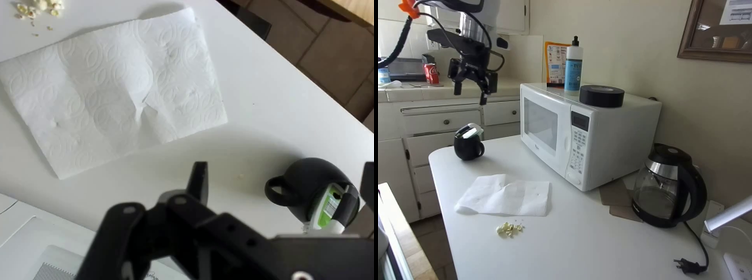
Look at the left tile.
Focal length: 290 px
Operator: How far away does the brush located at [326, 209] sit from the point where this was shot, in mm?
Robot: 410
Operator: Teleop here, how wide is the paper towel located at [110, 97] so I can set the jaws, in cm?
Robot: 17.8
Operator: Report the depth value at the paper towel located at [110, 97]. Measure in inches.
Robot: 16.1
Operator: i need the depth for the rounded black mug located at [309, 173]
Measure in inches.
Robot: 17.1
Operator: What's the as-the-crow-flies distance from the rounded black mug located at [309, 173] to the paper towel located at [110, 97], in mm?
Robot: 313
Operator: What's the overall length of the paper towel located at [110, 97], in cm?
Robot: 27.5
